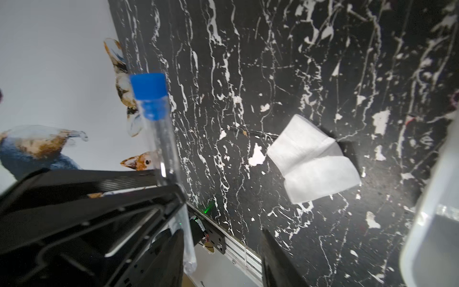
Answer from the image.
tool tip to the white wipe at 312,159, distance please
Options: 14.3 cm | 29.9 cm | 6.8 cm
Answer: 14.3 cm
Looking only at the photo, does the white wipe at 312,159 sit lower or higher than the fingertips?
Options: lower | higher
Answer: higher
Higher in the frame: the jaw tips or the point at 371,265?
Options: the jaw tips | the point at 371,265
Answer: the jaw tips
